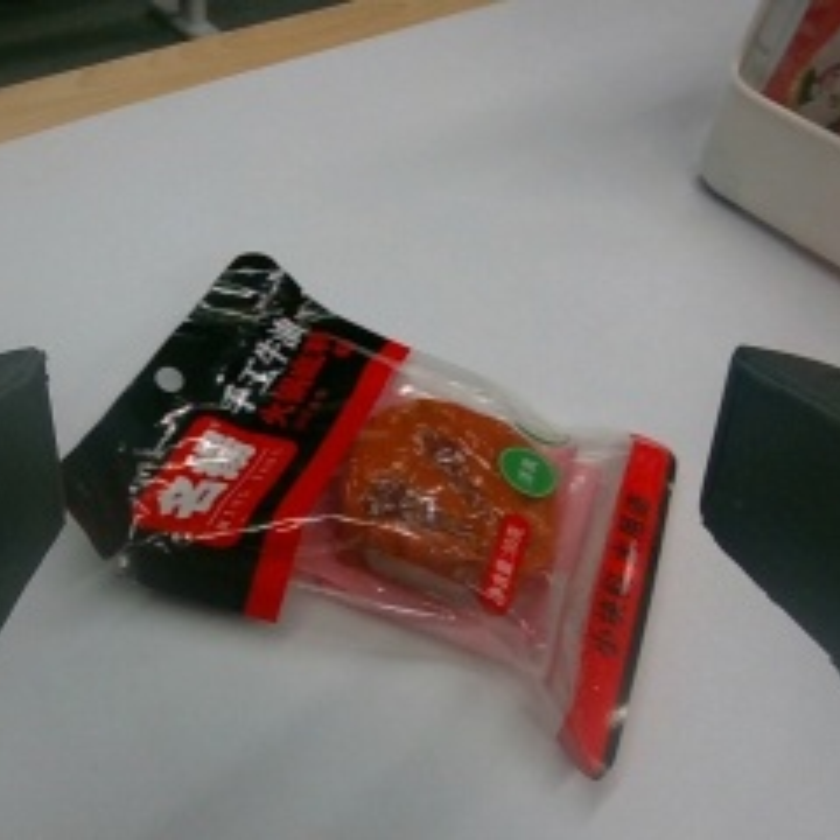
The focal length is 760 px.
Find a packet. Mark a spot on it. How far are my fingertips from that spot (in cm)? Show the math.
Where the fingertips would meet: pixel (369, 387), depth ≈ 10.8 cm
Packet: pixel (302, 460), depth ≈ 20.8 cm
Forward = object depth − fingertip depth = 20.8 − 10.8 = 10.0 cm
Right of the fingertips ≈ -1.4 cm
Down from the fingertips ≈ 1.5 cm
Total distance = √(forward² + right² + down²) = √(10.0² + (-1.4)² + 1.5²) = 10.2 cm
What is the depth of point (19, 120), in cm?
34.7
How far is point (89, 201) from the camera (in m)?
0.297
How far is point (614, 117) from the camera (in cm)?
38.7
